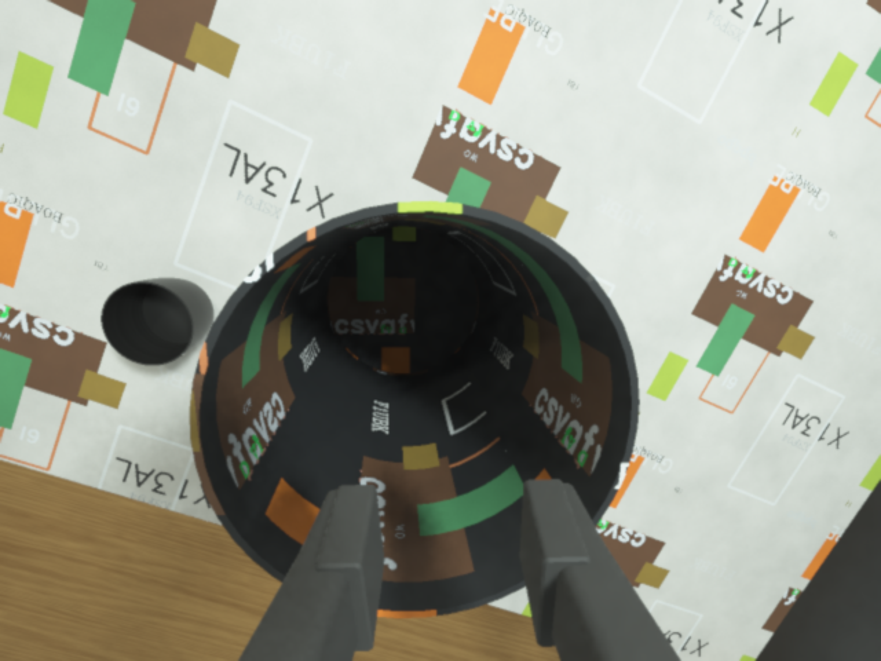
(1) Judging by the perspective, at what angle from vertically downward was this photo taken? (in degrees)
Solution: 15°
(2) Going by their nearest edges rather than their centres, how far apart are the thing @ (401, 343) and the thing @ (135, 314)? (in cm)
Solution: 7.0 cm
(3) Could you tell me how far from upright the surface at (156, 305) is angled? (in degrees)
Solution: 90°
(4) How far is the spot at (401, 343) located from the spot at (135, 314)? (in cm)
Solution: 17.4 cm
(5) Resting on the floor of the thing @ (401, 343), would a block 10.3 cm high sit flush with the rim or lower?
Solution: yes
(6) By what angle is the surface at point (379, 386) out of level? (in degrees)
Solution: 88°
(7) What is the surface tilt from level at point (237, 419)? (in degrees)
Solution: 89°
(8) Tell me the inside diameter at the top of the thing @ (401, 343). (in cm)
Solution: 11.6 cm
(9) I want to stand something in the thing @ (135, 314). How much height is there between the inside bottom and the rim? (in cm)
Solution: 3.8 cm
